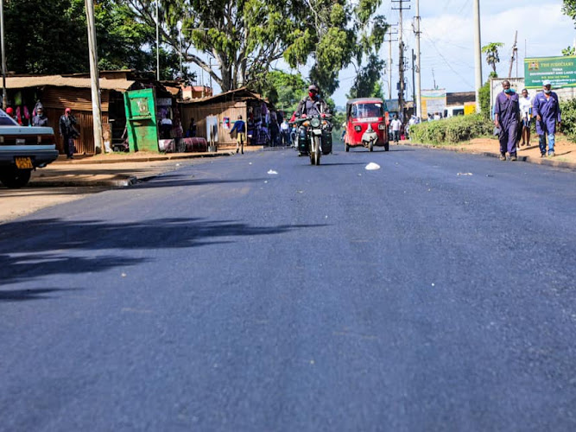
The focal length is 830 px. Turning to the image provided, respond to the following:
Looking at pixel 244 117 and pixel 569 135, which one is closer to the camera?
pixel 569 135

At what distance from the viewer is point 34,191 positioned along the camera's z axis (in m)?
15.3

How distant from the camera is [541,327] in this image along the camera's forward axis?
443 centimetres

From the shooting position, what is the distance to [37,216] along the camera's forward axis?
10790 millimetres

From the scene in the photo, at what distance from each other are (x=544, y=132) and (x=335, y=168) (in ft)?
20.7

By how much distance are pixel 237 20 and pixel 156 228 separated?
1714 inches

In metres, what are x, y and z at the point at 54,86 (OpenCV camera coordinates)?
(-9.61, -5.32, 34.44)

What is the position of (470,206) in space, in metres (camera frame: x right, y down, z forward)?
(2.22, -0.12, 10.10)

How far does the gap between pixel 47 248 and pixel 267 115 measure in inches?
1853

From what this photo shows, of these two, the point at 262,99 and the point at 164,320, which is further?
the point at 262,99

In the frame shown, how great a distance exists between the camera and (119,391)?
3.52 metres

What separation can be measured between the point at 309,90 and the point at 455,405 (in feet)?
51.7

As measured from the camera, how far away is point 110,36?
5161 cm

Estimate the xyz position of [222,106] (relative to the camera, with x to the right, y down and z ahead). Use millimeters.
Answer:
(-3949, -6575, 50166)

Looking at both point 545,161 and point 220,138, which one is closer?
point 545,161

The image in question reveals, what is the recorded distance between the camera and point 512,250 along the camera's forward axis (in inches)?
267

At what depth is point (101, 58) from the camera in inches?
2005

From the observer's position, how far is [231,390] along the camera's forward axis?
3508mm

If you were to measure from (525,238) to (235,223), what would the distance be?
313 centimetres

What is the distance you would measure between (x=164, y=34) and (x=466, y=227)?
46627mm

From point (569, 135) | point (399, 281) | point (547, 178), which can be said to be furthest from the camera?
point (569, 135)

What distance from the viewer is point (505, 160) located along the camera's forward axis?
22.2 meters

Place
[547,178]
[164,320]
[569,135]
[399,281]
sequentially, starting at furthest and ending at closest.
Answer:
[569,135], [547,178], [399,281], [164,320]
